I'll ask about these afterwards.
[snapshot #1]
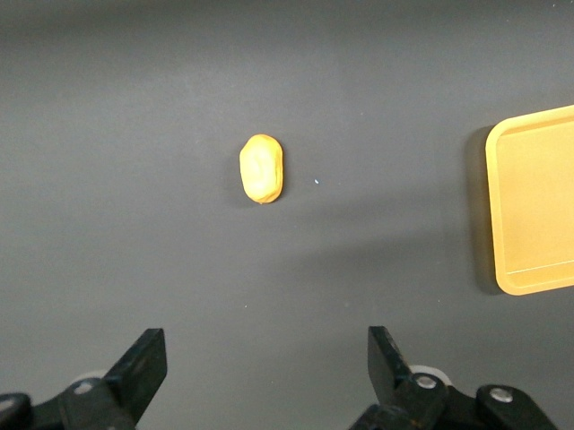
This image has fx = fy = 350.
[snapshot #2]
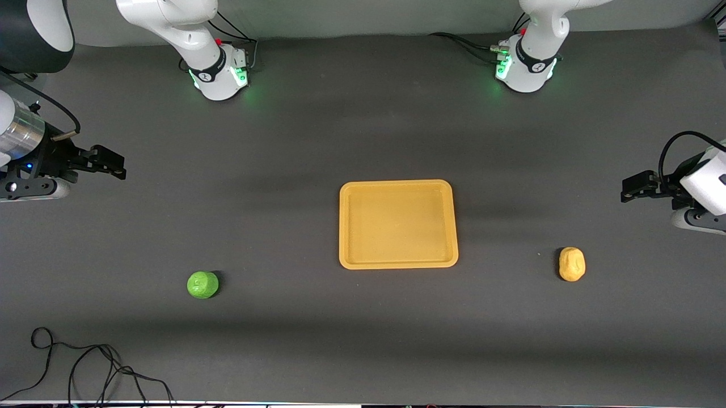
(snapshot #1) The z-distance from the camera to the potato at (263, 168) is 17.9 inches.
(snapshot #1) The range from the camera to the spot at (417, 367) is 22.7 inches.
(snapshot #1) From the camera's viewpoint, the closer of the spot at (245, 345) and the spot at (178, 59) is the spot at (178, 59).
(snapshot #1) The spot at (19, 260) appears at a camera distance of 21.1 inches.
